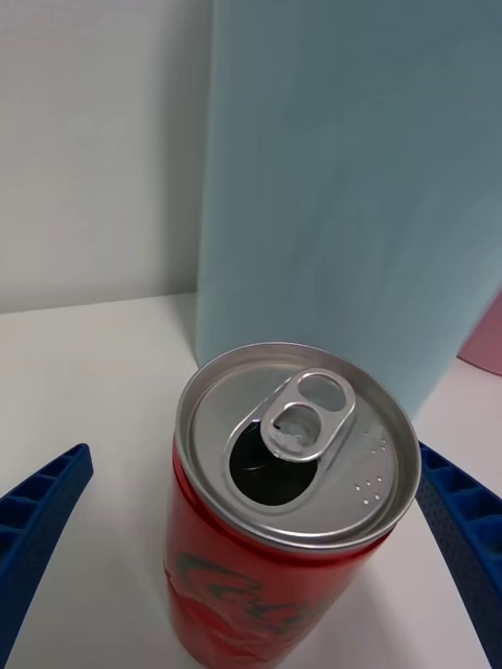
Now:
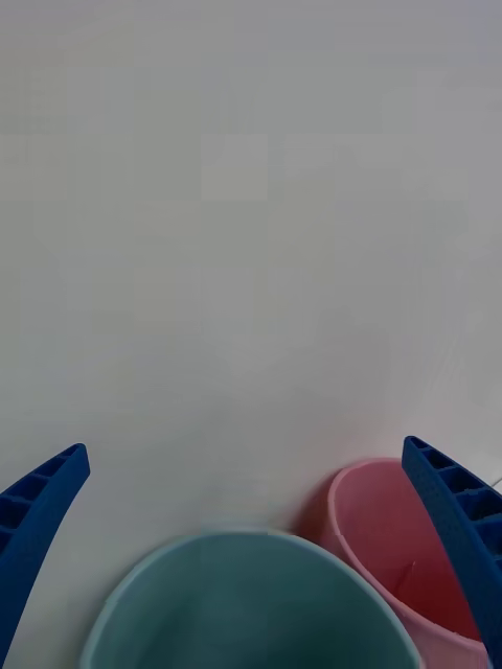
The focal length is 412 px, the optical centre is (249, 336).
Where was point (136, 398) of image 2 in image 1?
out of view
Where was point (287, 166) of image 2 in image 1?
out of view
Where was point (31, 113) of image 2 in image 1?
out of view
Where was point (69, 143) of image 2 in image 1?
out of view
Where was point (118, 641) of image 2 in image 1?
out of view
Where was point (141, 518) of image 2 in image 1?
out of view
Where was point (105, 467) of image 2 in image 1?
out of view
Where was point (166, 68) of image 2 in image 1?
out of view
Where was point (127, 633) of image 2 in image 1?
out of view
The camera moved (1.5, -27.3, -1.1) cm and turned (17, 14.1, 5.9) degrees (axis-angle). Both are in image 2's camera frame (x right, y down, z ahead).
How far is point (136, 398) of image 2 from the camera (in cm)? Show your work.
Match in image 1: out of view, so can't triangulate
Depth by eye ≈ 19.4 cm
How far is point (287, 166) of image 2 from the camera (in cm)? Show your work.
Match in image 1: out of view, so can't triangulate
Depth by eye ≈ 19.8 cm
